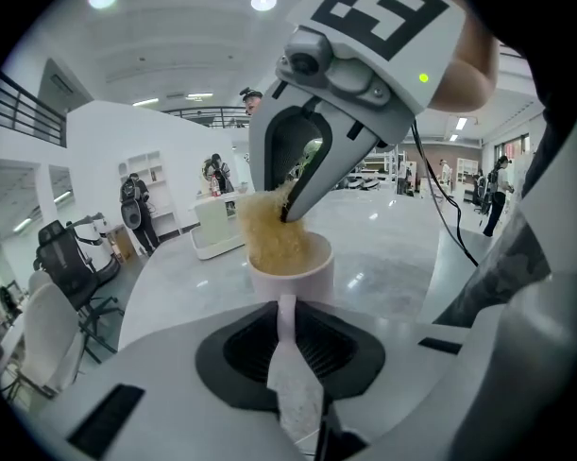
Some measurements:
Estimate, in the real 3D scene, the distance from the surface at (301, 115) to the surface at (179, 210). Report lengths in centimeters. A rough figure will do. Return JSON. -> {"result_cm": 330}
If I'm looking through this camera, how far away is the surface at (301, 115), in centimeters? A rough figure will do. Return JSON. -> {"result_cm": 9}
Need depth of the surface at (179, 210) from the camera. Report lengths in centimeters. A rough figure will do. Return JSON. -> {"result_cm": 249}
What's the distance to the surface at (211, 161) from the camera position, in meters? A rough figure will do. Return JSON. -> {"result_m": 2.64}
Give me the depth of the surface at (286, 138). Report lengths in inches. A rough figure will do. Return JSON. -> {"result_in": 5}
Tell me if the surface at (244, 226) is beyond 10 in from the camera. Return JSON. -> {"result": false}
